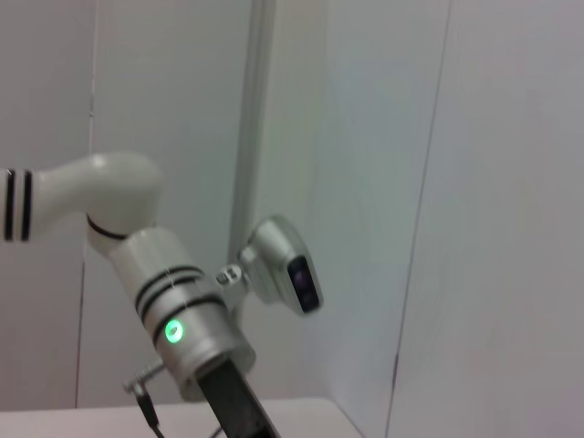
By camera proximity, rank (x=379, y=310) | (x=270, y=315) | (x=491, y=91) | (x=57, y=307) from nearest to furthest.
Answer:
(x=491, y=91), (x=379, y=310), (x=270, y=315), (x=57, y=307)

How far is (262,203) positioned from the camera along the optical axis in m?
1.29

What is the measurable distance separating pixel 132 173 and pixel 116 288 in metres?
1.21

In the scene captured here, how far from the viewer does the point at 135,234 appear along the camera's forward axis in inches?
17.52

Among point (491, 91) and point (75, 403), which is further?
point (75, 403)

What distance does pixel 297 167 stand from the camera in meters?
1.09

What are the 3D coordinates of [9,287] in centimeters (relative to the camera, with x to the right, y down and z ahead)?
(-77.7, 18.0, 150.2)

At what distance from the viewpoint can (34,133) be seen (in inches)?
56.97

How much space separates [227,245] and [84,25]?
26.89 inches

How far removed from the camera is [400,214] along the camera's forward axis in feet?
2.40

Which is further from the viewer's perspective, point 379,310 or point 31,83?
point 31,83

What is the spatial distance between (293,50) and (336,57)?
8.40 inches

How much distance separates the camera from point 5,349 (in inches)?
60.67

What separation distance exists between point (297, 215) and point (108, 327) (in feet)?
2.64

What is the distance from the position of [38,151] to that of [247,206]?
0.56m

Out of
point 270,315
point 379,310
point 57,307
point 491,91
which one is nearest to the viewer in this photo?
point 491,91

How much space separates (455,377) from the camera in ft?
2.00

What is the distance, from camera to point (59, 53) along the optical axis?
1420mm

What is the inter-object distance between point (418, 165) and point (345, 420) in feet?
1.33

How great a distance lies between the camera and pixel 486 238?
0.57m

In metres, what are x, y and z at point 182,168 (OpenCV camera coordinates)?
(-0.318, -0.145, 1.513)

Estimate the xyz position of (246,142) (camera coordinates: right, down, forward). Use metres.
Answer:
(-0.136, -0.206, 1.452)
